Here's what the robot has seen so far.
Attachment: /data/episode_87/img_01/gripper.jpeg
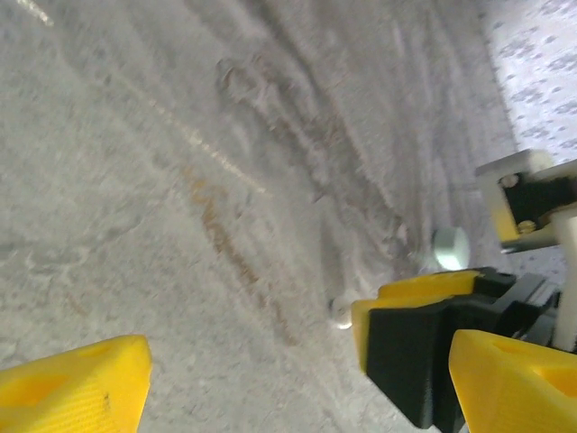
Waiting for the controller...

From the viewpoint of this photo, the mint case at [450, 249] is 37.0cm away.
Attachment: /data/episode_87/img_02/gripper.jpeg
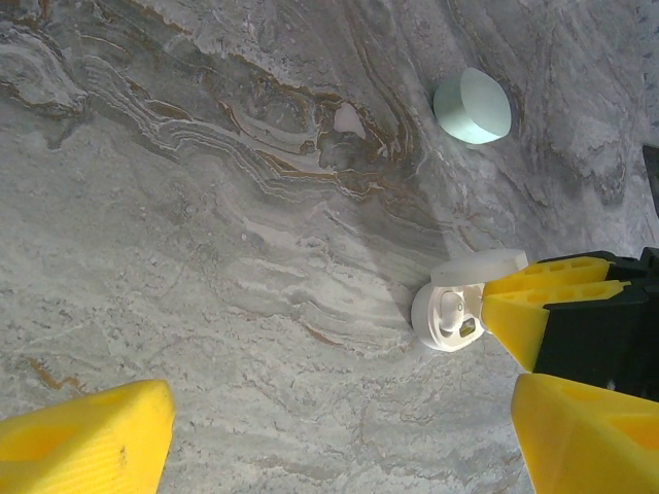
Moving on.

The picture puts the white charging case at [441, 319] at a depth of 21.7cm.
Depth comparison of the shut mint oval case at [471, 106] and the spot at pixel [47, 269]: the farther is the shut mint oval case at [471, 106].
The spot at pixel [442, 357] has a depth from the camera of 24.4cm.
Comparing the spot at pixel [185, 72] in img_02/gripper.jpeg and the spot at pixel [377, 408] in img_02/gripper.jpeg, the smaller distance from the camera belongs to the spot at pixel [185, 72] in img_02/gripper.jpeg.
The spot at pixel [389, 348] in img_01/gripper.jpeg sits 17.0cm from the camera.
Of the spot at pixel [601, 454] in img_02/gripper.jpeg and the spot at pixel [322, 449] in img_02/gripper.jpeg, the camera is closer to the spot at pixel [601, 454] in img_02/gripper.jpeg.
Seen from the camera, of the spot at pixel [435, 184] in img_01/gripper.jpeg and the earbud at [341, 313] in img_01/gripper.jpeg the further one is the spot at pixel [435, 184] in img_01/gripper.jpeg.
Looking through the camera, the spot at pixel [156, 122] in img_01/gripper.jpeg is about 15.0cm away.
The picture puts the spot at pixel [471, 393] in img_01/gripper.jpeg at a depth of 8.2cm.
